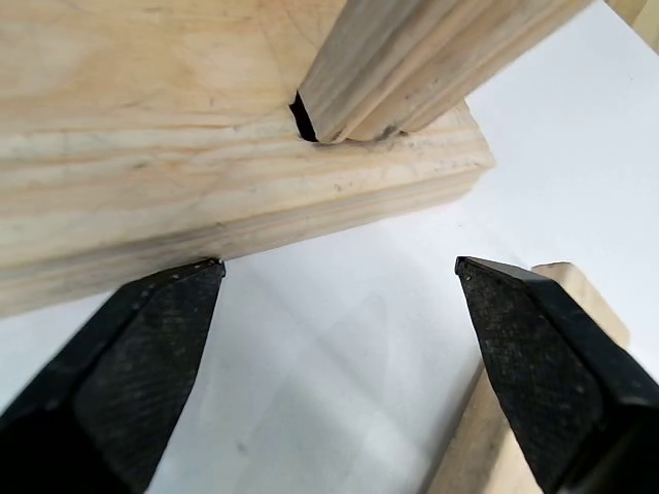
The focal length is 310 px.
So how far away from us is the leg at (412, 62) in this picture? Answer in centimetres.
Maybe 7.4 centimetres.
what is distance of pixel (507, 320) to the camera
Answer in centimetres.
I'd say 7.2 centimetres.
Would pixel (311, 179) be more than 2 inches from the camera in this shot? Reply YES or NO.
YES
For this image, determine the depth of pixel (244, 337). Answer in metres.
It's 0.097 metres away.
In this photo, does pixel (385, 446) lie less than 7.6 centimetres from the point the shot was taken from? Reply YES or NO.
NO
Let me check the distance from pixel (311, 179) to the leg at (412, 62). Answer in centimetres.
My estimate is 4.1 centimetres.
